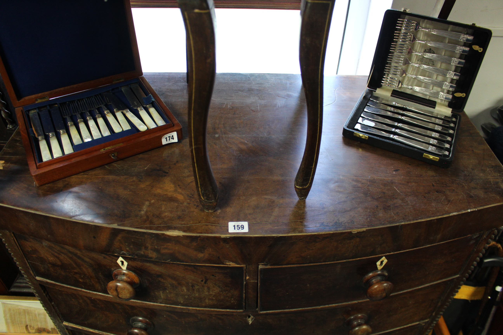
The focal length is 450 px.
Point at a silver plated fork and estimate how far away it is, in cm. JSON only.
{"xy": [430, 43], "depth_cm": 100.0}
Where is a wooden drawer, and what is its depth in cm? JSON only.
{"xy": [149, 273], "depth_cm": 89.7}
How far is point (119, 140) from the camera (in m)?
0.95
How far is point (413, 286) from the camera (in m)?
0.98
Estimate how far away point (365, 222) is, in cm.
85.7
